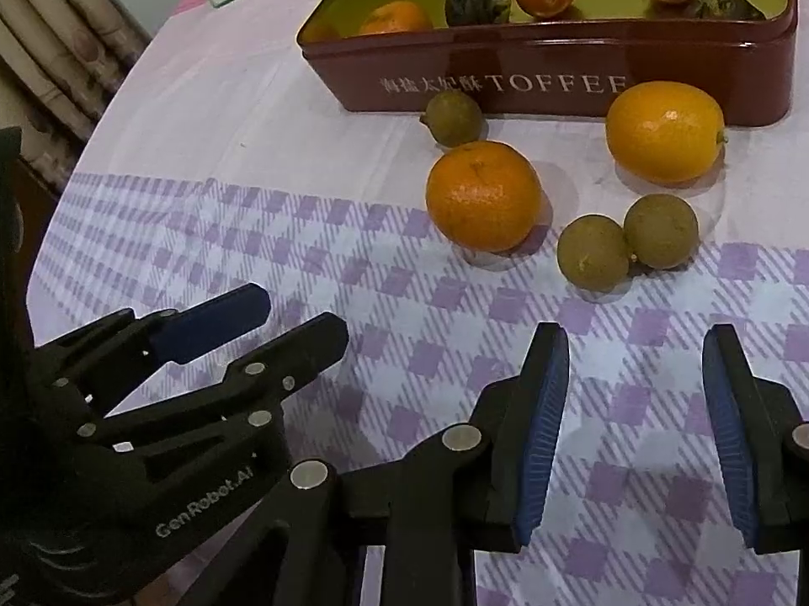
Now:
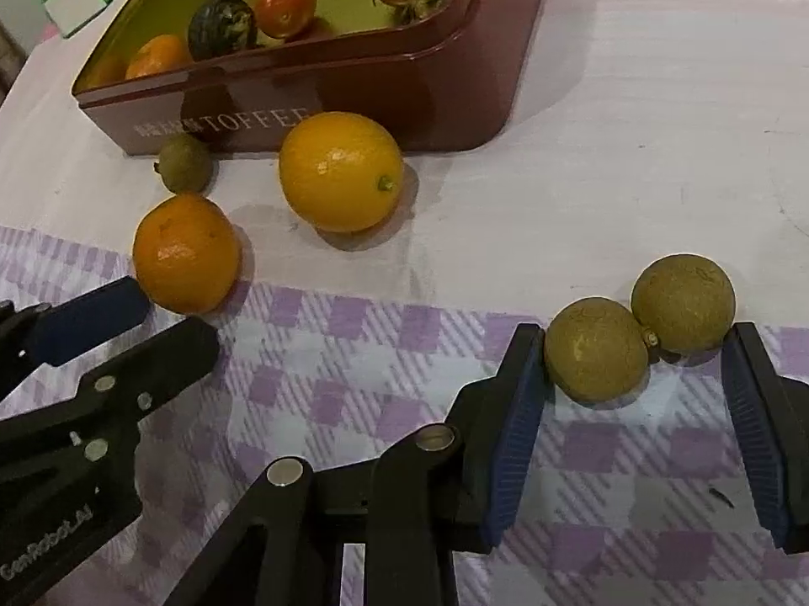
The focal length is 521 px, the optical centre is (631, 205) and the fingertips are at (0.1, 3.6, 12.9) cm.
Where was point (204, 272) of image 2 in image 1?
[520, 211]
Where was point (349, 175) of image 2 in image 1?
[684, 133]
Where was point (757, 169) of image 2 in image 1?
out of view
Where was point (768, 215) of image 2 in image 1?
out of view
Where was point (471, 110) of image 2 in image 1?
[769, 94]
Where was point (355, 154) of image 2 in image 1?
[691, 116]
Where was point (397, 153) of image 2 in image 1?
[721, 121]
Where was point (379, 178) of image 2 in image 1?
[716, 137]
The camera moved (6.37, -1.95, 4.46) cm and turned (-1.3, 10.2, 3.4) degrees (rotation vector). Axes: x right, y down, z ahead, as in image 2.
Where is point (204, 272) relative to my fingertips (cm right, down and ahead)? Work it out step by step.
Match in image 1: (520, 211)
Lens distortion: too large to triangulate
Depth ≈ 11.8 cm
Right of the camera ≈ -13.1 cm
Down from the camera ≈ 2.0 cm
Offset = (right, down, depth) − fingertips = (-13.1, 2.0, 11.8) − (0.1, 3.6, 12.9) = (-13.2, -1.6, -1.1) cm
Between the fingers? no
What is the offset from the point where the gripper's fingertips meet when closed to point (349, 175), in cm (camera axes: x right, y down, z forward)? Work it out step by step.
Match in image 1: (684, 133)
Lens distortion: too large to triangulate
Depth ≈ 12.4 cm
Right of the camera ≈ -7.5 cm
Down from the camera ≈ -0.8 cm
Offset = (right, down, depth) − fingertips = (-7.5, -0.8, 12.4) − (0.1, 3.6, 12.9) = (-7.6, -4.4, -0.5) cm
Between the fingers? no
